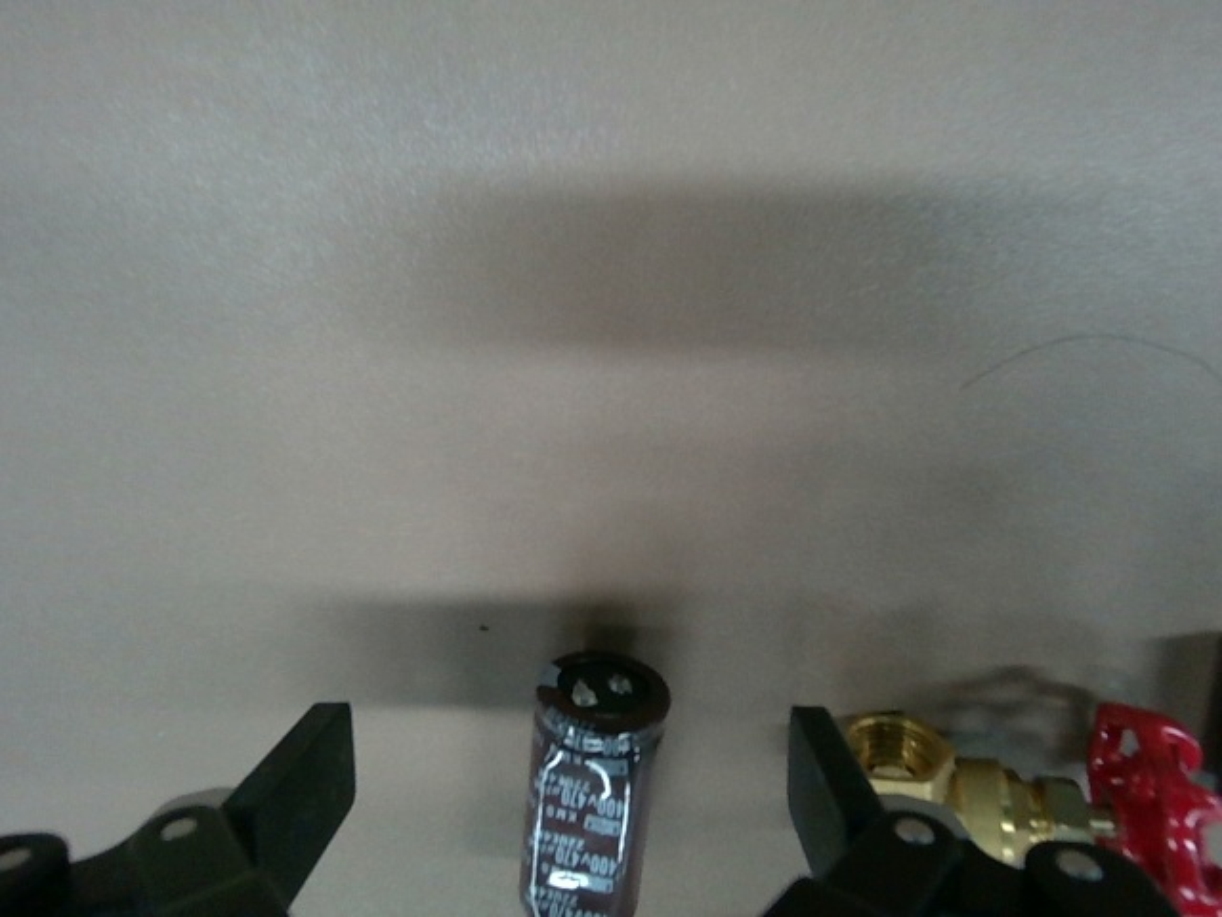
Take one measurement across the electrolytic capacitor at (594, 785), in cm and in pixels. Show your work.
Physical span ≈ 2.6 cm
Edge pixels: (530, 780), (646, 790)
Span in pixels = sqrt((646 - 530)^2 + (790 - 780)^2) = 116 px
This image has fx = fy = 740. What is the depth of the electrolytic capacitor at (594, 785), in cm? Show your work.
Distance = focal length * physical span / span in pixels = 740 * 2.6 / 116 = 16.6 cm
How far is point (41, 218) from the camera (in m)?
0.149
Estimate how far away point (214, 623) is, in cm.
17.6
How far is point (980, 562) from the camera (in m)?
0.172
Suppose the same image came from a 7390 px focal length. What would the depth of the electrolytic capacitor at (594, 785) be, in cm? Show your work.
Distance = focal length * physical span / span in pixels = 7390 * 2.6 / 116 = 165.6 cm
